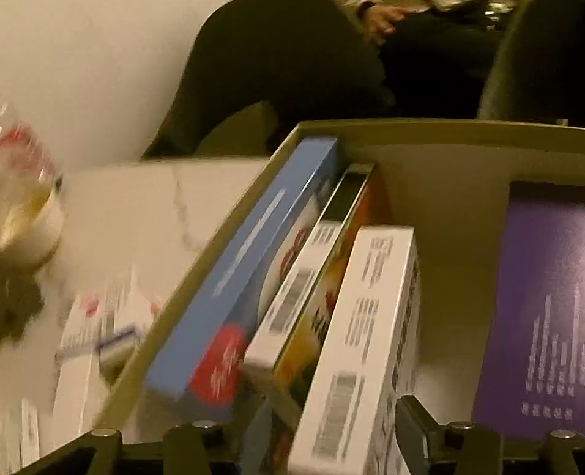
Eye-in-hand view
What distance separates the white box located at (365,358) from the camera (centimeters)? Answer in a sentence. The white box located at (365,358) is at a depth of 18.1 cm.
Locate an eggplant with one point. This photo doesn't show any eggplant.
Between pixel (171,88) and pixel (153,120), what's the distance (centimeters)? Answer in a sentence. The segment joining pixel (171,88) and pixel (153,120) has a length of 9.3 cm.
